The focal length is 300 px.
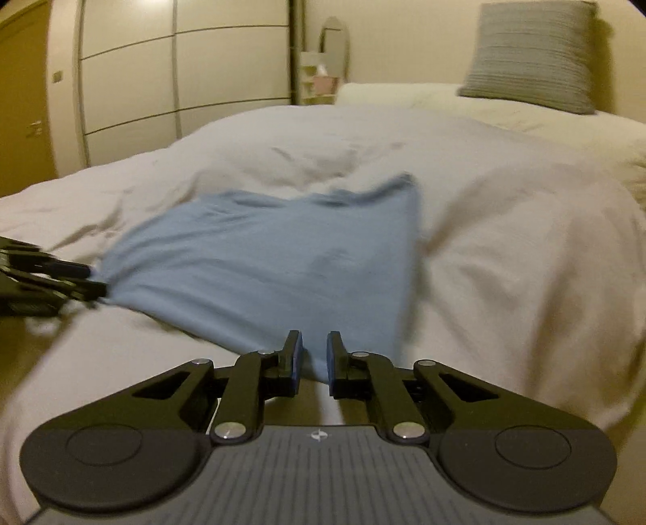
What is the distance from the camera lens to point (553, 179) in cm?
24.4

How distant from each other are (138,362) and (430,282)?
0.204 meters

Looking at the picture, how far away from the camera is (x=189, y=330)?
0.514 ft

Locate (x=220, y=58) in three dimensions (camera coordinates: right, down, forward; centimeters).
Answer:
(-74.2, -164.9, 177.3)

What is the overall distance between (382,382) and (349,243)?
15.1 cm

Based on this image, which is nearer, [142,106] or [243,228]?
[243,228]

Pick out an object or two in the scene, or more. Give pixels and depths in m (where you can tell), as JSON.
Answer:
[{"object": "cream pillow", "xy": [424, 97], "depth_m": 0.854}, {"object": "grey cushion", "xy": [533, 57]}, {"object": "oval mirror", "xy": [334, 40]}]

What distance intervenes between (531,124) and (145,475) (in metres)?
0.816

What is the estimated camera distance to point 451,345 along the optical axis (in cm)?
17.0

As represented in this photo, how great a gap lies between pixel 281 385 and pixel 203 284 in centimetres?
12.2

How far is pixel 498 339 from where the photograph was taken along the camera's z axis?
16.9 cm

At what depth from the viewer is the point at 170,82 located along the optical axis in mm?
1722

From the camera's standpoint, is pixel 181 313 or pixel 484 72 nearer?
pixel 181 313

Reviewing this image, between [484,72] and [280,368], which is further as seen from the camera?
[484,72]

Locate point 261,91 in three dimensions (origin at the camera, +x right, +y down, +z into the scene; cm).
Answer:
(-44.5, -143.4, 201.9)

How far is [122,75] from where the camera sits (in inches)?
59.91

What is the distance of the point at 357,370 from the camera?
0.095 m

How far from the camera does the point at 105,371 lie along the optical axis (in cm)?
13.9
